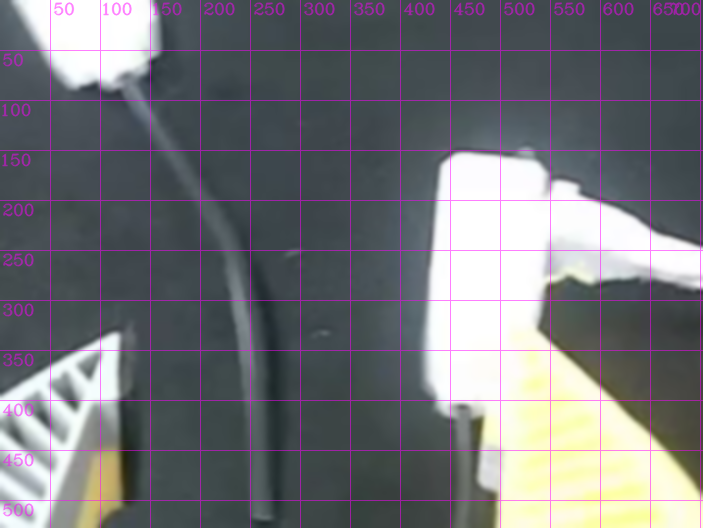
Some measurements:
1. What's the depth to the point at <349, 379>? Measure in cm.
Around 24.7 centimetres
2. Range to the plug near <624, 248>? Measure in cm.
Around 24.2 centimetres
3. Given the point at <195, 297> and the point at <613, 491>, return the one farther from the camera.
The point at <195, 297>
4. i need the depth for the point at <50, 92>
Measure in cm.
Around 29.0 centimetres
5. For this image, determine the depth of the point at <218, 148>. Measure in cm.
Around 28.3 centimetres
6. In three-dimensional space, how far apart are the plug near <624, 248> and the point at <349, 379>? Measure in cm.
Around 6.6 centimetres
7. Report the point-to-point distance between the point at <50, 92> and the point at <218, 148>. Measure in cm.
Around 5.3 centimetres
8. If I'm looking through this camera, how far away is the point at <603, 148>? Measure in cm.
Around 29.2 centimetres
